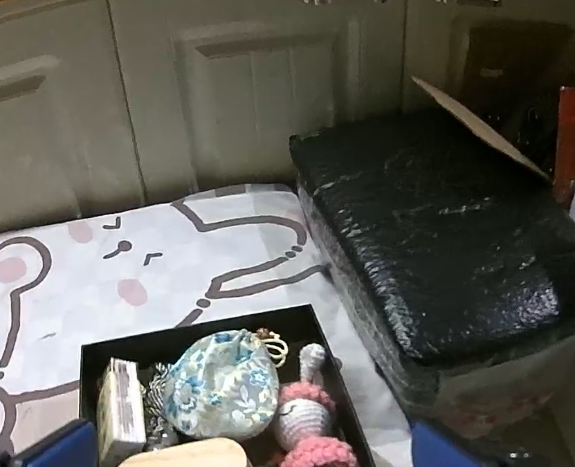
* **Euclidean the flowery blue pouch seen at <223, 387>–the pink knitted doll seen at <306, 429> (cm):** 6.9
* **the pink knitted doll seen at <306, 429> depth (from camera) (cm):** 36.1
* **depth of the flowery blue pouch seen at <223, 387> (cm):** 36.1
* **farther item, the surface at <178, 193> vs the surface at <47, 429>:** surface at <178, 193>
